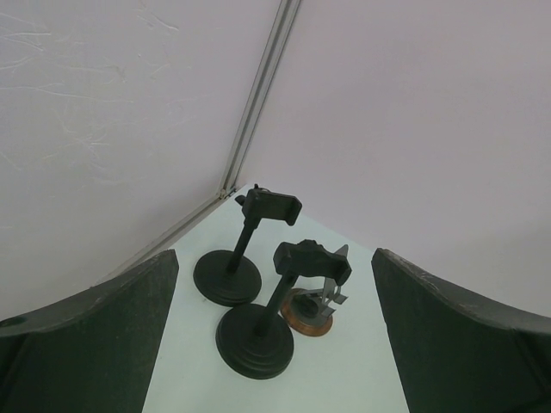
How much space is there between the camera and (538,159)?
1.982ft

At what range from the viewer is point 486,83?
583mm

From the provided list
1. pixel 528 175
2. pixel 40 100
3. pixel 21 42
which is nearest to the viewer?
pixel 21 42

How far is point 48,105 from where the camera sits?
28.7cm

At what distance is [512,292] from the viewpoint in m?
0.720

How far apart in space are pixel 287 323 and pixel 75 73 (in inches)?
16.43

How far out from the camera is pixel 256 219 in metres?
0.460

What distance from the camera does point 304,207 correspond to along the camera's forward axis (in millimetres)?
801

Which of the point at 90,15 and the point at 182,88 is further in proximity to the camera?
the point at 182,88

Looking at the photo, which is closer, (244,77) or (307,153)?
(244,77)

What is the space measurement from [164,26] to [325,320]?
46.4 cm

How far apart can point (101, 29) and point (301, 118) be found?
0.468 metres

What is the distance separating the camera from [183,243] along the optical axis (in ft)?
1.911

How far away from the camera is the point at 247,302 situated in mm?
524

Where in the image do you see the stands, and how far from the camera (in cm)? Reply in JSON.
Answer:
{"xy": [256, 340], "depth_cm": 46.3}

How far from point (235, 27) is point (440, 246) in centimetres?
59.5

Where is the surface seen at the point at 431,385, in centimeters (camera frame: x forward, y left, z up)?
(9.1, -4.2, -4.8)

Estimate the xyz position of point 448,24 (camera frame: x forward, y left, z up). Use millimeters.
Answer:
(567, -289, 315)
